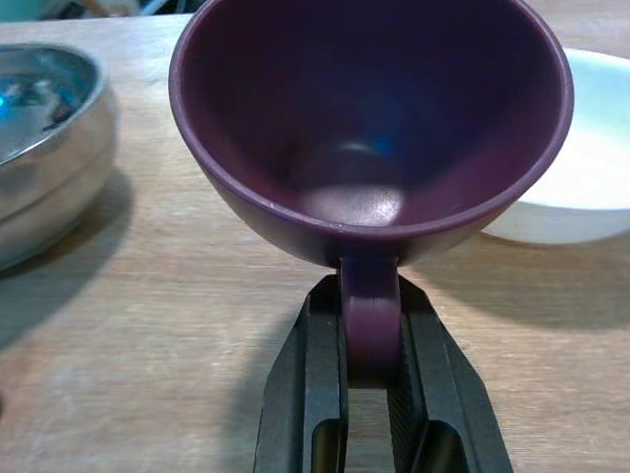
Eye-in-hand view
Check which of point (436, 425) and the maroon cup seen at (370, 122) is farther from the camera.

maroon cup seen at (370, 122)

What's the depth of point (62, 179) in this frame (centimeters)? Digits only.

17.7

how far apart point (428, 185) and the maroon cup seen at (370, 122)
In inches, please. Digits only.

1.2

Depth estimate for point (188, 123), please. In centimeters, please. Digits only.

8.1

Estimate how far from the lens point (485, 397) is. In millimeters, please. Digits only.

70

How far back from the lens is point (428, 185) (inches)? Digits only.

5.3

